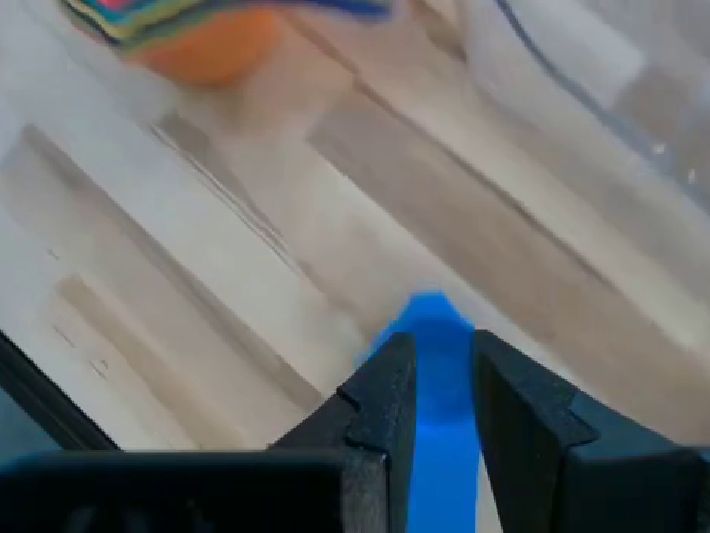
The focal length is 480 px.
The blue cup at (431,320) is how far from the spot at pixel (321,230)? 7.0 centimetres
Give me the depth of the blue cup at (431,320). 21.7 centimetres
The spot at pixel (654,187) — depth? 20.6 centimetres
